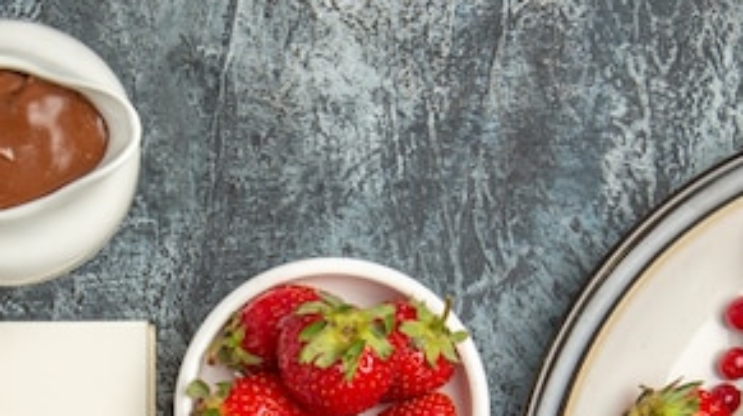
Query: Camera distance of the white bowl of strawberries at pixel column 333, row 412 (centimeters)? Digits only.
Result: 74
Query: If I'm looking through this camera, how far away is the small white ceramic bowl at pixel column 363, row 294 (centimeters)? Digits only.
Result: 77
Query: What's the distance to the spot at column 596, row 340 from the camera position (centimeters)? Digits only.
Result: 77
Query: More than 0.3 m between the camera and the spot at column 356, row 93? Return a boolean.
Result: true
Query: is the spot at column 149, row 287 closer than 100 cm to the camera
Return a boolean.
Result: true
